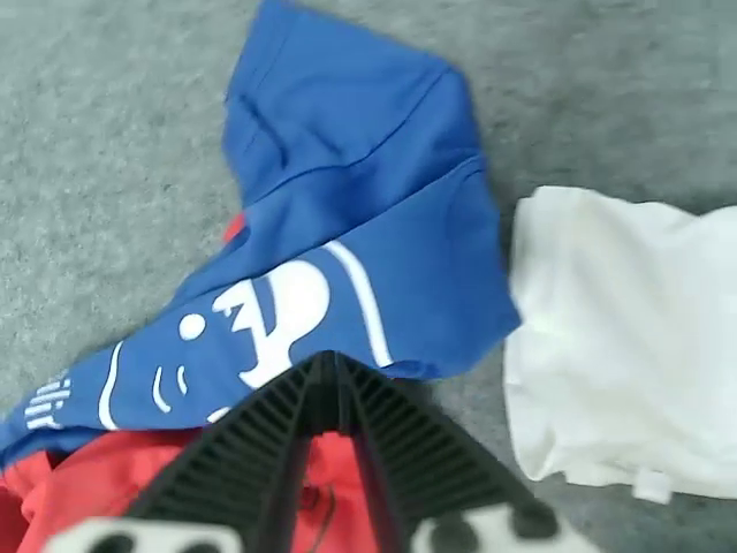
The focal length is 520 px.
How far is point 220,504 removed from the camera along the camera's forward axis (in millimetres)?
82

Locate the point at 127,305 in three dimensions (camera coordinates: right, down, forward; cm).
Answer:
(-12.8, 1.5, 27.8)

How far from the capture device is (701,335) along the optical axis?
23.5 cm

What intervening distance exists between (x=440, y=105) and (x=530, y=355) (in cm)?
12.4

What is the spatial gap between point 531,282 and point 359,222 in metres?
0.086

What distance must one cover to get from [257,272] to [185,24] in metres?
0.150

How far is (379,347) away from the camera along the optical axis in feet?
0.633

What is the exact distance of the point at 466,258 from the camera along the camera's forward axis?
0.636 feet

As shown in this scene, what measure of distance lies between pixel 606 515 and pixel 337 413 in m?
0.186

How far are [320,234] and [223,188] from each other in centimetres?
7.5

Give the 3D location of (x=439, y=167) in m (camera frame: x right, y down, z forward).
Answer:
(0.033, -0.049, 0.234)

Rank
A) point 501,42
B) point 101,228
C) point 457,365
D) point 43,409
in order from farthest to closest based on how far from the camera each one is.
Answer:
point 101,228, point 501,42, point 43,409, point 457,365

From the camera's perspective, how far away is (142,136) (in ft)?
0.917

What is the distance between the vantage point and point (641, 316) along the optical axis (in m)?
0.220

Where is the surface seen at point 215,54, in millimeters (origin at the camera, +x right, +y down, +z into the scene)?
(-80, -117, 276)

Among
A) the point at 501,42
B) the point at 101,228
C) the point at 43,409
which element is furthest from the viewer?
the point at 101,228

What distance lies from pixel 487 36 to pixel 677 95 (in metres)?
0.094

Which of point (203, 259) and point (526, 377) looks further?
point (203, 259)

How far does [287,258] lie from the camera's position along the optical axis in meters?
0.231

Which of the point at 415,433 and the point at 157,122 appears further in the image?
the point at 157,122

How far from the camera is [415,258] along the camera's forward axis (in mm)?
197

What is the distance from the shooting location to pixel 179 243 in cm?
27.5
